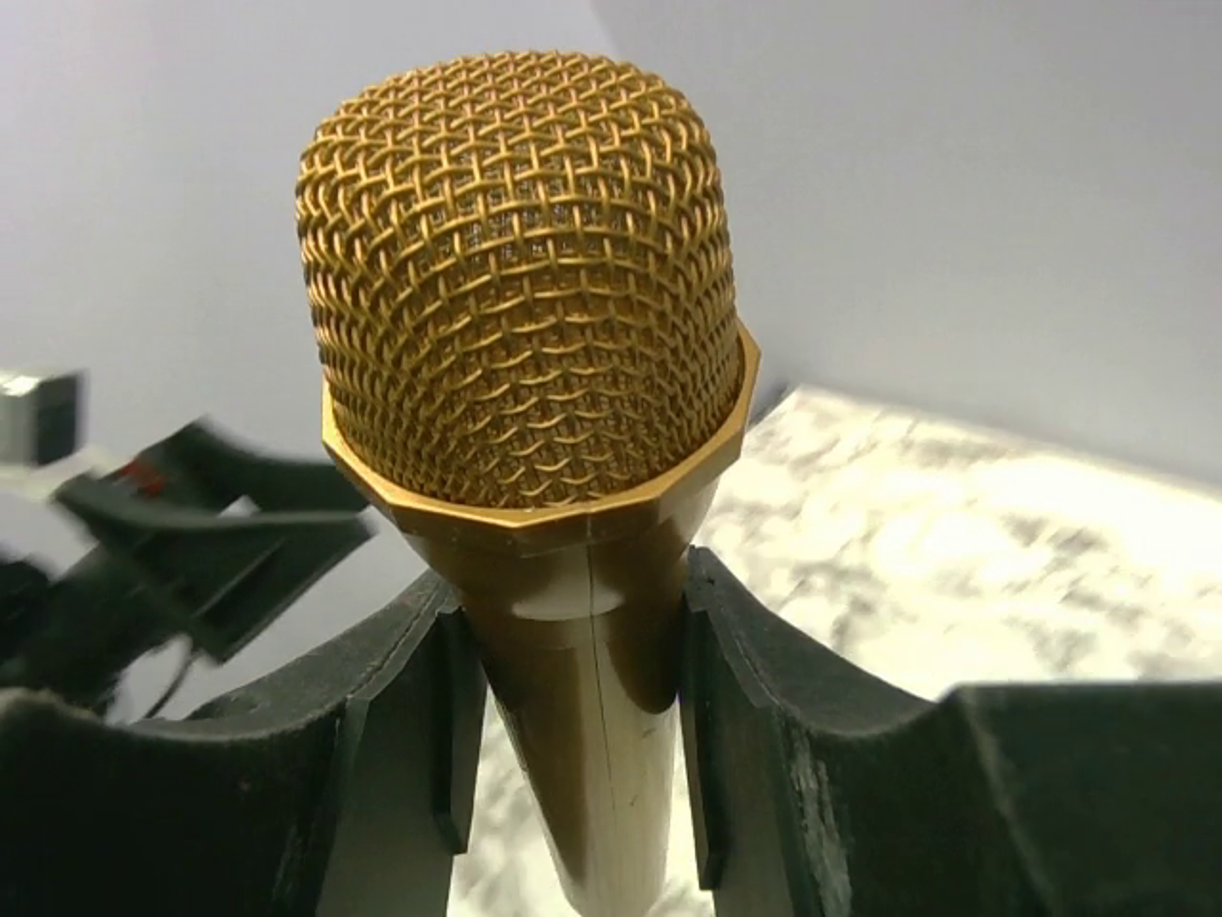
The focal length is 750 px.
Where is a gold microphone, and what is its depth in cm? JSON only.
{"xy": [541, 358], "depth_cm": 7.7}
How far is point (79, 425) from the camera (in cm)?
35.8
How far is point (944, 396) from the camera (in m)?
0.75
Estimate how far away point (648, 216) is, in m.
0.07
